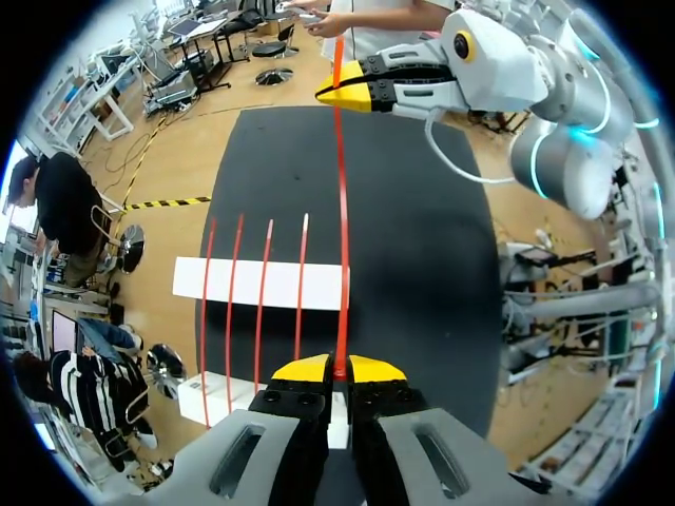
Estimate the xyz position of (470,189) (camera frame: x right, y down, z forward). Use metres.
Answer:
(0.337, -0.187, 0.496)

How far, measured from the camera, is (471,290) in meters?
0.439

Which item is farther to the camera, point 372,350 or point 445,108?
point 372,350

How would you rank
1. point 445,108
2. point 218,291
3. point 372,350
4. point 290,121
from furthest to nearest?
point 290,121 > point 372,350 > point 218,291 > point 445,108

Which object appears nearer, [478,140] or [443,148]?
[443,148]

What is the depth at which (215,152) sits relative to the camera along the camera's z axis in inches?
51.54

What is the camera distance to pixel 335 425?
25.9cm

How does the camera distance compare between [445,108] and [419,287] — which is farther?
[419,287]

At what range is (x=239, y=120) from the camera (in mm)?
481

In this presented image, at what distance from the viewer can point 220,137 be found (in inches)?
52.81

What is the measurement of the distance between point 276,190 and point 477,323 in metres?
0.529

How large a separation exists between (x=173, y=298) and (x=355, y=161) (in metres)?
1.310

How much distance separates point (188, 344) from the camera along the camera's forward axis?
1029mm

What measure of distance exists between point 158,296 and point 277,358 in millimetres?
1264

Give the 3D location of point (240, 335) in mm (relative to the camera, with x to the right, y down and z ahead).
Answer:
(-193, 143, 377)

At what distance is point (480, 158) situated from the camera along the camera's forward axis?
154.8 cm

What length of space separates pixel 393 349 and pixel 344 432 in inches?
7.49

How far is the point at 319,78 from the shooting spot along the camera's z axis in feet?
5.209

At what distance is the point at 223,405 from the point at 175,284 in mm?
202

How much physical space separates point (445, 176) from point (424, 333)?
38.1 centimetres

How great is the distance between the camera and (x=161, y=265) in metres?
1.107

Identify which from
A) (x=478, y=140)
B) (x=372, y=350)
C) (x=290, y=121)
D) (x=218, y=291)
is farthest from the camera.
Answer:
(x=478, y=140)

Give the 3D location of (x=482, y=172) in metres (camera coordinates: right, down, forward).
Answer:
(1.180, -0.744, 1.512)
